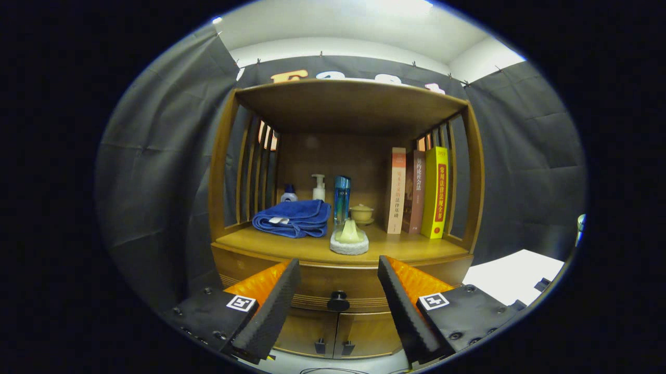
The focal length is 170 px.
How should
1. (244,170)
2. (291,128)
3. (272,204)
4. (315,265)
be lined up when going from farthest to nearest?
1. (272,204)
2. (291,128)
3. (244,170)
4. (315,265)

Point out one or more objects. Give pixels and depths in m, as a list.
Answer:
- desk (416, 248): 0.337 m
- wooden cabinet (343, 291): 0.263 m
- tall blue tumbler (341, 199): 0.588 m
- folded blue towel (293, 218): 0.414 m
- white pump bottle (318, 187): 0.615 m
- small blue-capped bottle (289, 194): 0.612 m

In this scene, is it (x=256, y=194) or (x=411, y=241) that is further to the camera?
(x=256, y=194)

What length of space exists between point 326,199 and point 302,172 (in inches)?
6.20

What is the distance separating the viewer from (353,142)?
649 millimetres

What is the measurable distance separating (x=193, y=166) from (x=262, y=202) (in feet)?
2.251

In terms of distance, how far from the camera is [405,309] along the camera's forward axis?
0.063 meters

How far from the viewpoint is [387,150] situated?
2.114ft

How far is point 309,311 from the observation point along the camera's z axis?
0.262m

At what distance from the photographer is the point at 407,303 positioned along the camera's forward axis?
0.223ft

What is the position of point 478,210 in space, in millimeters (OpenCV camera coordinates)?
(291, 39, 263)

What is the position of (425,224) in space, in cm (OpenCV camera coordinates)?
(25.3, 10.2, 43.8)

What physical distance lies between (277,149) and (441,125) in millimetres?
608

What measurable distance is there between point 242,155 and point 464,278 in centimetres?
65.7

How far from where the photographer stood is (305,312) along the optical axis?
0.858 ft

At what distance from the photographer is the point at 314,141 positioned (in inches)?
25.71

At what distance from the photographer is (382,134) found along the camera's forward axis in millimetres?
617
